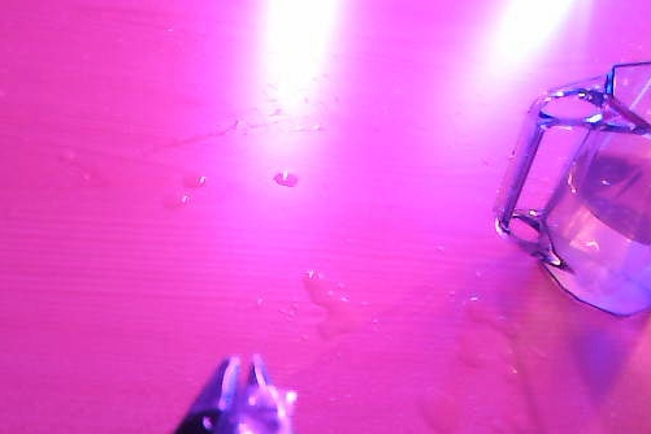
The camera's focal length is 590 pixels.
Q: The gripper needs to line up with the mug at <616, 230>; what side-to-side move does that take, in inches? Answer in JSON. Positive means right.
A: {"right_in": 5.7}
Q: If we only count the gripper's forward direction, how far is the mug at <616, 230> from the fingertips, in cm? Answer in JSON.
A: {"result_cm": 14.5}
